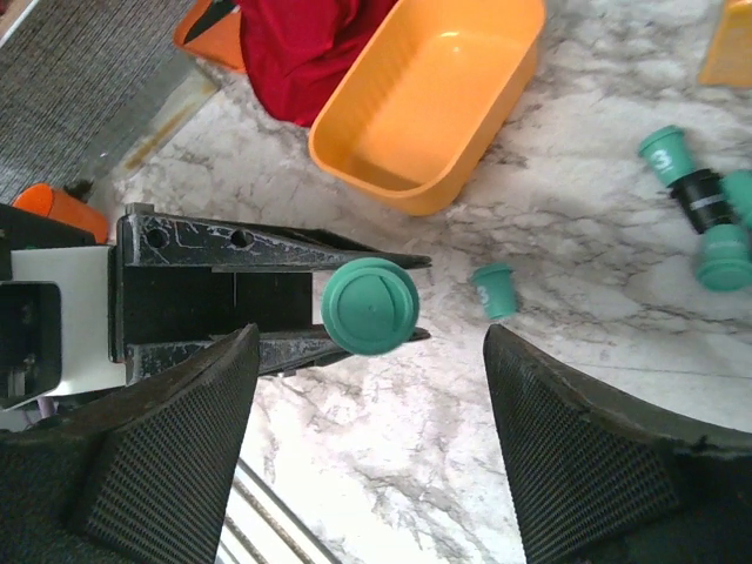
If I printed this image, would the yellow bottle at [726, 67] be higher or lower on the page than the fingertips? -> The yellow bottle at [726, 67] is higher in the image.
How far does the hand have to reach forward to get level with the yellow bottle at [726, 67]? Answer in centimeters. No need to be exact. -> It's 29 centimeters.
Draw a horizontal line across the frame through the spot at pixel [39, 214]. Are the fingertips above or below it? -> In the frame, the fingertips are below the spot at pixel [39, 214].
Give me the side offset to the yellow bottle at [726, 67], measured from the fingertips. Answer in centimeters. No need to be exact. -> That's 29 centimeters right.
